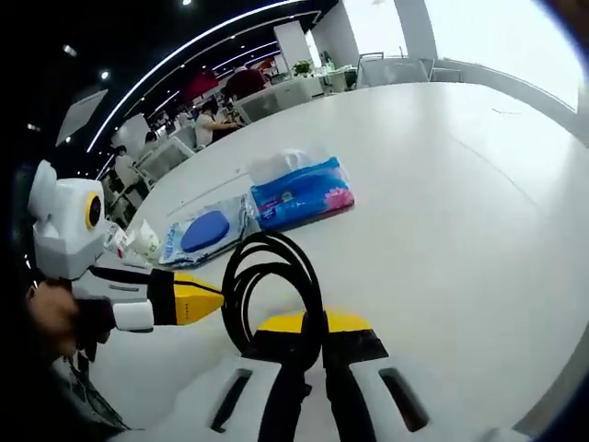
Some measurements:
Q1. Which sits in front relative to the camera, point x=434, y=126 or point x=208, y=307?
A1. Point x=208, y=307.

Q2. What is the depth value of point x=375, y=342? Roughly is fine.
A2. 73 mm.

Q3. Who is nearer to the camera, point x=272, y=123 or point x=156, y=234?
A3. Point x=156, y=234.

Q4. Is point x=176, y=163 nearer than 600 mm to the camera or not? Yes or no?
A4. No.

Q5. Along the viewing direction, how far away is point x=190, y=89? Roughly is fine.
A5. 2251 mm.

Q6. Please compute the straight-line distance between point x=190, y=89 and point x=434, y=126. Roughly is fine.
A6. 3646 mm.

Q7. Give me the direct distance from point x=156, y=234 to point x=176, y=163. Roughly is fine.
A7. 768 mm.

